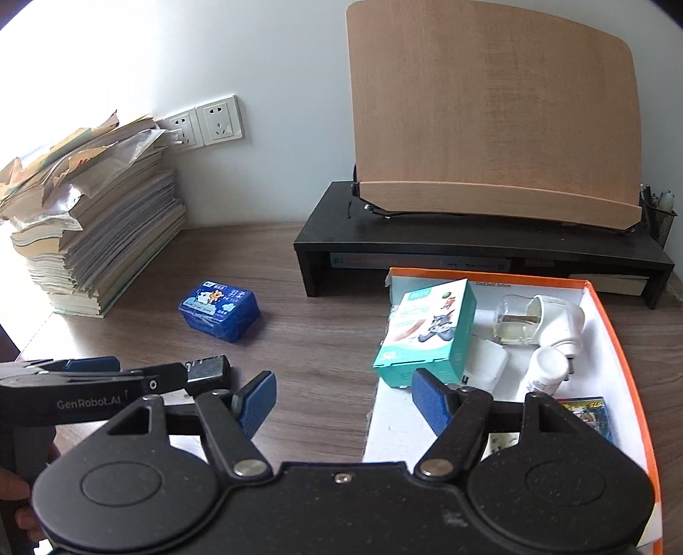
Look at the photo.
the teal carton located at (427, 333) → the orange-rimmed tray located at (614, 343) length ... 18.3 centimeters.
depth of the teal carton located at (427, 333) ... 25.0 centimeters.
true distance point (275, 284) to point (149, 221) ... 30.7 centimeters.
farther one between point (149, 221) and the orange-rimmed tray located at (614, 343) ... Point (149, 221).
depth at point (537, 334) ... 25.3 centimeters.
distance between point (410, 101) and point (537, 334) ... 27.9 centimeters.
